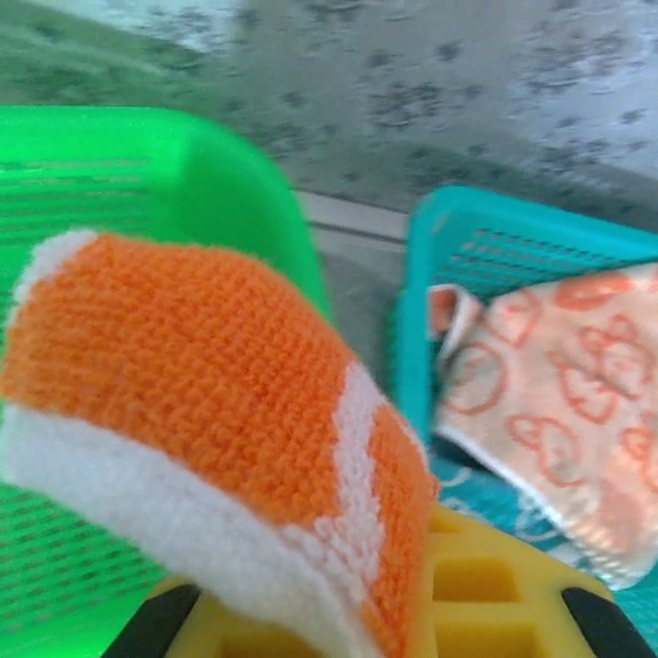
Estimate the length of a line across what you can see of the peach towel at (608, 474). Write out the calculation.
True size ≈ 21.3 cm
Edge pixels: (598, 273), (614, 585)
Apparent size = √((614 − 598)² + (585 − 273)²) = 312 px
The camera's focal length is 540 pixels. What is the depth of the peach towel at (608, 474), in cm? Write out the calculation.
Distance = focal length × true size / apparent size = 540 × 21.3 / 312 = 36.9 cm
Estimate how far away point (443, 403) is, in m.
0.334
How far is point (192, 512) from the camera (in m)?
0.047
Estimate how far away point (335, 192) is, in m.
0.386
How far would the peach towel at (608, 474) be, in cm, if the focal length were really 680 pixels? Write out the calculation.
Distance = focal length × true size / apparent size = 680 × 21.3 / 312 = 46.4 cm
